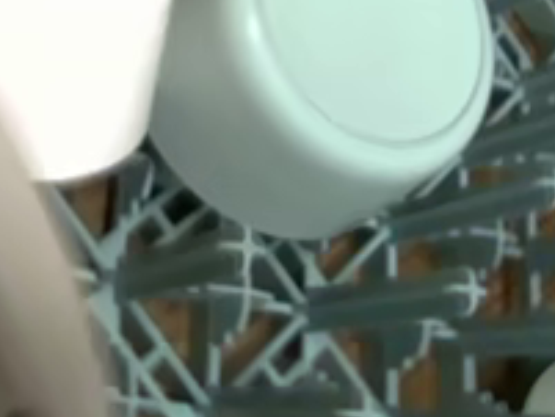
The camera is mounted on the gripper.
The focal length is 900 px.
quick check: the spot at pixel <37, 70> or the upturned bowl located at <352, 34> closer to cam? Use a full sentence.
=> Between the spot at pixel <37, 70> and the upturned bowl located at <352, 34>, the one closer to the camera is the spot at pixel <37, 70>.
Could you estimate how far the spot at pixel <258, 263> is from the camera? Use a full sentence.
=> The spot at pixel <258, 263> lies at roughly 31.6 centimeters from the camera.
Tell me which of the spot at pixel <6, 12> and the spot at pixel <156, 164> sits nearer to the lens. Use a full sentence.
=> Between the spot at pixel <6, 12> and the spot at pixel <156, 164>, the lens is nearest to the spot at pixel <6, 12>.
Is the gap between the camera and the spot at pixel <238, 40> smaller than 10 centimeters?
=> no
Are the camera and the spot at pixel <67, 222> separated by more than 20 centimeters?
=> yes
Measure how far the spot at pixel <37, 70> and the upturned bowl located at <352, 34> are from each other. Use a full sentence.
=> Measured in 3D, the distance from the spot at pixel <37, 70> to the upturned bowl located at <352, 34> is 10.2 centimeters.
What is the depth value of the spot at pixel <194, 382>? Use a full sentence.
=> The distance from the camera to the spot at pixel <194, 382> is 28.9 centimeters.
What's the as-the-crow-flies distance from the spot at pixel <238, 40> to the spot at pixel <194, 382>? Use a full sentence.
=> The straight-line distance between the spot at pixel <238, 40> and the spot at pixel <194, 382> is 11.5 centimeters.
